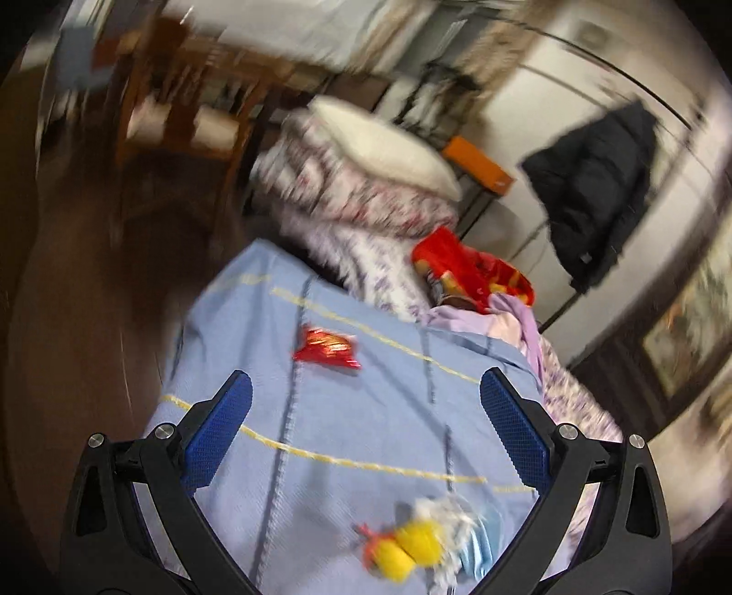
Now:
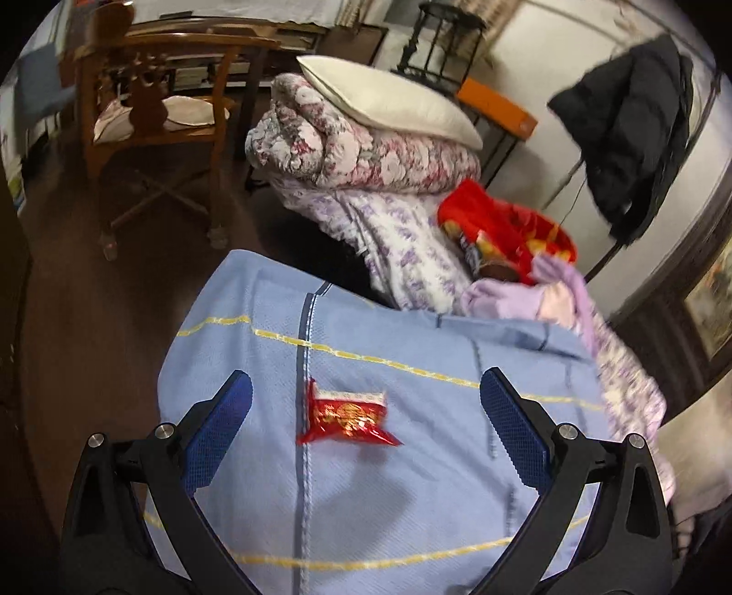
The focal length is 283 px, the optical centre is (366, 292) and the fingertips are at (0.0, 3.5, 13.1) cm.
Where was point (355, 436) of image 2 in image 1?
[332, 359]
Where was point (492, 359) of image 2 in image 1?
[437, 345]
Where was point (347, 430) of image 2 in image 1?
[327, 351]
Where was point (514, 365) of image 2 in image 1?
[456, 354]
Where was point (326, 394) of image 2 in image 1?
[315, 328]
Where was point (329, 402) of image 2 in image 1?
[317, 333]
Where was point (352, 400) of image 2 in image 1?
[333, 334]
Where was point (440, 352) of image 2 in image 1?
[398, 332]
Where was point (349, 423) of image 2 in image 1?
[329, 346]
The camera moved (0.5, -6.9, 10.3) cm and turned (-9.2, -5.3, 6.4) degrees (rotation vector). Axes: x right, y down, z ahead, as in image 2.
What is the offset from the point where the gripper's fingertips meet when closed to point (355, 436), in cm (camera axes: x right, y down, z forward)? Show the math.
Match in image 1: (332, 359)
Lens distortion: too large to triangulate
Estimated depth ≈ 15.7 cm
Right of the camera ≈ -0.7 cm
Down from the camera ≈ 8.8 cm
Offset = (right, down, depth) − fingertips = (-0.7, 8.8, 15.7) − (0.0, 3.5, 13.1) = (-0.7, 5.3, 2.6) cm
If I closed now, would that point be between the fingertips? no
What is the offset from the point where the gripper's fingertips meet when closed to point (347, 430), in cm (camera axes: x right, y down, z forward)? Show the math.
Match in image 1: (327, 351)
Lens distortion: too large to triangulate
Estimated depth ≈ 15.6 cm
Right of the camera ≈ -1.2 cm
Down from the camera ≈ 8.3 cm
Offset = (right, down, depth) − fingertips = (-1.2, 8.3, 15.6) − (0.0, 3.5, 13.1) = (-1.2, 4.8, 2.5) cm
If I closed now, would that point be between the fingertips? no
